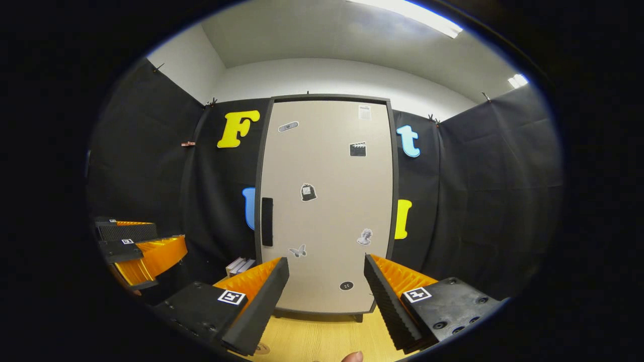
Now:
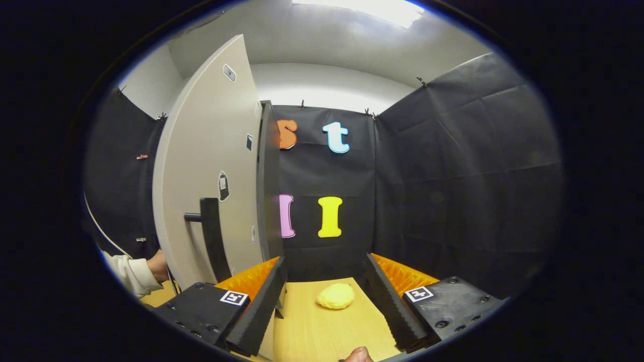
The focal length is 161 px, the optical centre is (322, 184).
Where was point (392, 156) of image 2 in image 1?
[458, 164]
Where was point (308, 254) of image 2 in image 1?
hidden
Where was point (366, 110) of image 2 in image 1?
[430, 116]
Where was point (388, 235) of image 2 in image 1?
[447, 238]
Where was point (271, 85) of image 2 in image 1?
[337, 83]
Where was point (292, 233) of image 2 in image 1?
hidden
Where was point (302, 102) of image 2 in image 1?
hidden
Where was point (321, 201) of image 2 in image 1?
hidden
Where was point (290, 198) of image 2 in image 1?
hidden
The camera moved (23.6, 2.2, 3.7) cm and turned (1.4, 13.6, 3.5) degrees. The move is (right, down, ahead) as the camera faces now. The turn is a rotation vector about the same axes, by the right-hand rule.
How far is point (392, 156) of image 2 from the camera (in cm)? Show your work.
Match in image 1: (458, 164)
Lens distortion: too large to triangulate
Estimated depth ~ 93.1 cm
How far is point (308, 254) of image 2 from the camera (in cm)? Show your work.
Match in image 1: hidden, so can't triangulate
Estimated depth ~ 99.9 cm
